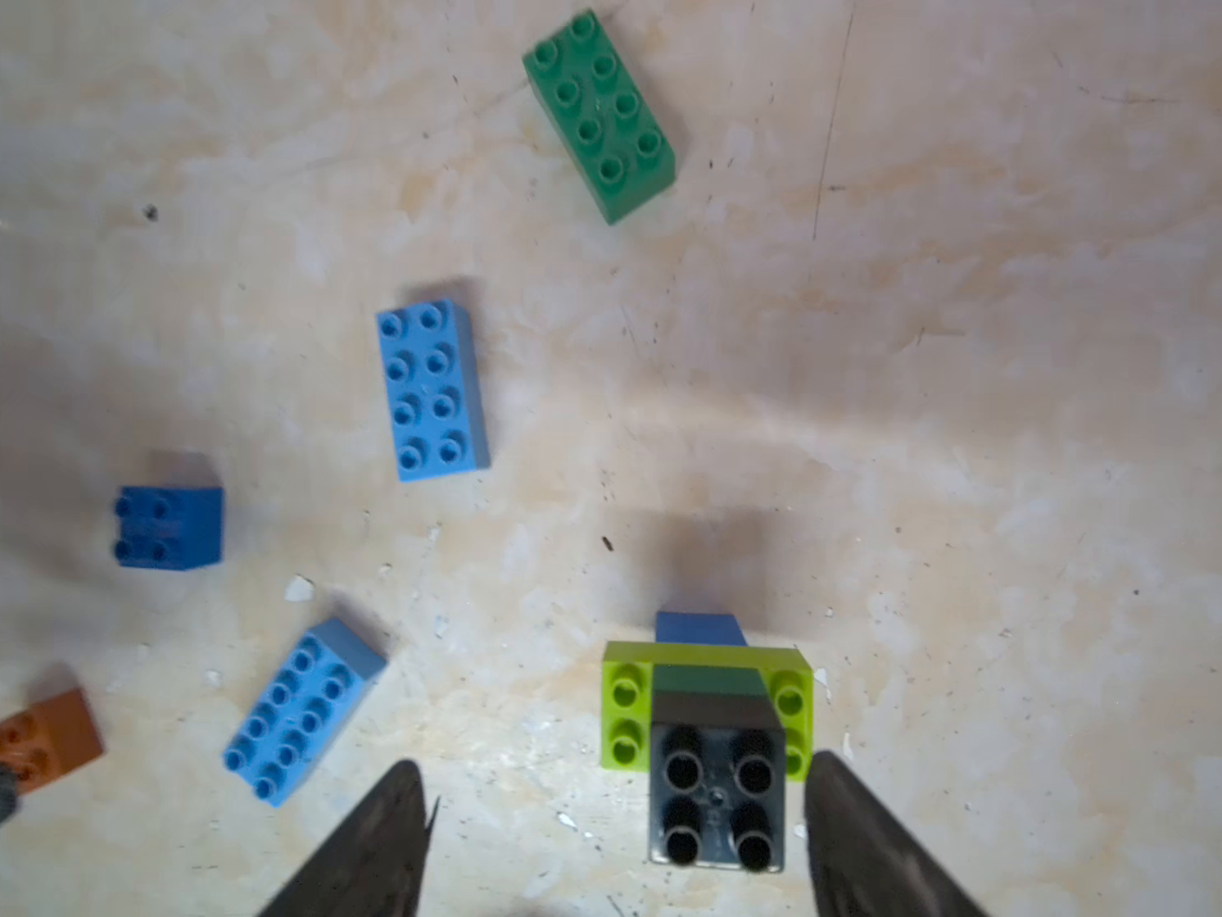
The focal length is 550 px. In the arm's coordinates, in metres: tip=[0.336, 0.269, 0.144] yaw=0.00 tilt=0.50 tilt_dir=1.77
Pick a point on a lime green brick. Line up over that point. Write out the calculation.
Lime green brick: at (633, 660)
Spot straight below the gripper: (642, 660)
Offset right in the image ≈ -0.003 m
Offset up in the image ≈ -0.001 m
Image right, in the arm's axes = (cos(yaw), sin(yaw)) = (cos(0.00), sin(0.00)) = (1.000, 0.000)
Image up, in the arm's axes = (-sin(yaw), cos(yaw)) = (0.000, 1.000)
Move = offset right * image right + offset up * image up = -0.003 * (1.000, 0.000) + (-0.001) * (0.000, 1.000) = (-0.003, -0.001) m
Target = tip + move = (0.336, 0.269) + (-0.003, -0.001) = (0.333, 0.268) m
Length of the move = sqrt((-0.003)^2 + (-0.001)^2) = 0.003 m
Already lined up (within 0.02 m)? 0.003 < 0.02, so yes
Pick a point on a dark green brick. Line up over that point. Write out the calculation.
Dark green brick: at (590, 97)
Spot straight below the gripper: (642, 660)
Offset right in the image ≈ -0.022 m
Offset up in the image ≈ 0.185 m
Image right, in the arm's axes = (cos(yaw), sin(yaw)) = (cos(0.00), sin(0.00)) = (1.000, 0.000)
Image up, in the arm's axes = (-sin(yaw), cos(yaw)) = (0.000, 1.000)
Move = offset right * image right + offset up * image up = -0.022 * (1.000, 0.000) + 0.185 * (0.000, 1.000) = (-0.022, 0.185) m
Target = tip + move = (0.336, 0.269) + (-0.022, 0.185) = (0.314, 0.454) m
Length of the move = sqrt((-0.022)^2 + 0.185^2) = 0.186 m
Already lined up (within 0.02 m)? 0.186 >= 0.02, so no
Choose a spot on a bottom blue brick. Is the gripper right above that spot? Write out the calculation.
Bottom blue brick: at (332, 667)
Spot straight below the gripper: (642, 660)
Offset right in the image ≈ -0.126 m
Offset up in the image ≈ -0.019 m
Image right, in the arm's axes = (cos(yaw), sin(yaw)) = (cos(0.00), sin(0.00)) = (1.000, 0.000)
Image up, in the arm's axes = (-sin(yaw), cos(yaw)) = (0.000, 1.000)
Move = offset right * image right + offset up * image up = -0.126 * (1.000, 0.000) + (-0.019) * (0.000, 1.000) = (-0.126, -0.019) m
Target = tip + move = (0.336, 0.269) + (-0.126, -0.019) = (0.210, 0.250) m
Length of the move = sqrt((-0.126)^2 + (-0.019)^2) = 0.127 m
Lined up (within 0.02 m)? 0.127 >= 0.02, so no
